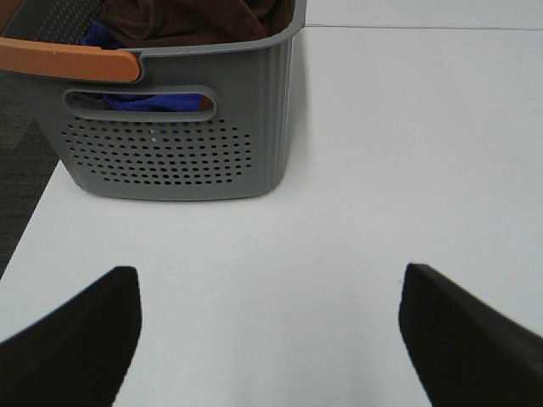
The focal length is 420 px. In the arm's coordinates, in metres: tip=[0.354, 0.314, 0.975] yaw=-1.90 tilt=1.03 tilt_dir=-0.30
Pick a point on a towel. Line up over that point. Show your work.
Towel: pixel (193, 18)
Spot straight below the gripper: below the picture
Error right in the picture ≈ -0.093 m
Error up in the picture ≈ 0.411 m
Picture right, in the arm's axes = (cos(yaw), sin(yaw)) = (cos(-1.90), sin(-1.90)) = (-0.323, -0.946)
Picture up, in the arm's axes = (-sin(yaw), cos(yaw)) = (0.946, -0.323)
Move = error right · picture right + error up · picture up = -0.093 · (-0.323, -0.946) + 0.411 · (0.946, -0.323) = (0.419, -0.045) m
Goal = tip + move = (0.354, 0.314) + (0.419, -0.045) = (0.773, 0.269) m
Distance to move = √(0.419² + (-0.045)²) = 0.421 m
Lined up before the move (within 0.02 m)? 0.421 ≥ 0.02, so no
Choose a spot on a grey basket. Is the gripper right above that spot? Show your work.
Grey basket: pixel (182, 156)
Spot straight below the gripper: below the picture
Error right in the picture ≈ -0.084 m
Error up in the picture ≈ 0.213 m
Picture right, in the arm's axes = (cos(yaw), sin(yaw)) = (cos(-1.90), sin(-1.90)) = (-0.323, -0.946)
Picture up, in the arm's axes = (-sin(yaw), cos(yaw)) = (0.946, -0.323)
Move = error right · picture right + error up · picture up = -0.084 · (-0.323, -0.946) + 0.213 · (0.946, -0.323) = (0.229, 0.011) m
Goal = tip + move = (0.354, 0.314) + (0.229, 0.011) = (0.583, 0.325) m
Distance to move = √(0.229² + 0.011²) = 0.229 m
Lined up (within 0.02 m)? 0.229 ≥ 0.02, so no
